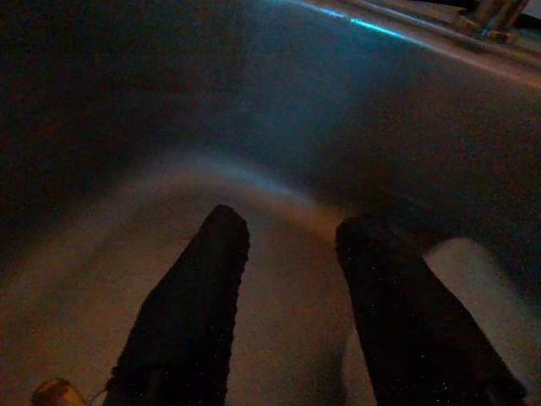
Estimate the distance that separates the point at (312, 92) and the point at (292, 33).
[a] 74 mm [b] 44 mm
[b]
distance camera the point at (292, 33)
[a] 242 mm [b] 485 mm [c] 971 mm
[a]
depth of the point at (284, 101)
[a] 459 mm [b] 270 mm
[b]
